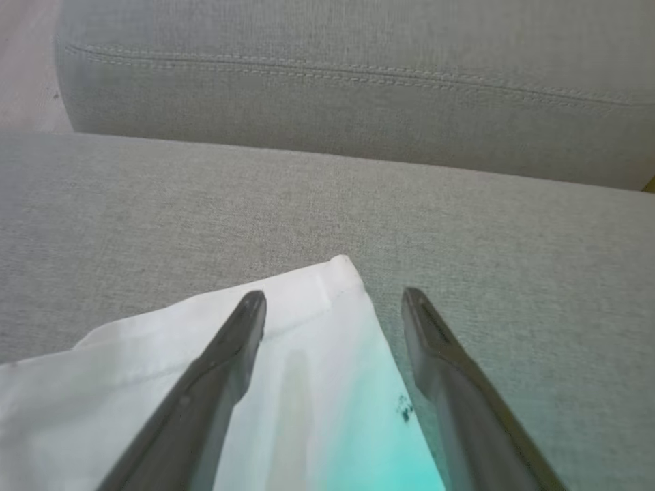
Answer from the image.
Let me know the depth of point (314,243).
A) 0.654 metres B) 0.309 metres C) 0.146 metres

C

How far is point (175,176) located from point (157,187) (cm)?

1.0 centimetres

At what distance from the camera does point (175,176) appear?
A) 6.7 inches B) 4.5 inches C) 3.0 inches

A

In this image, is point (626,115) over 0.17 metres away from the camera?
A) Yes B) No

A

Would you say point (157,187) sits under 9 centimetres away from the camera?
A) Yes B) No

B

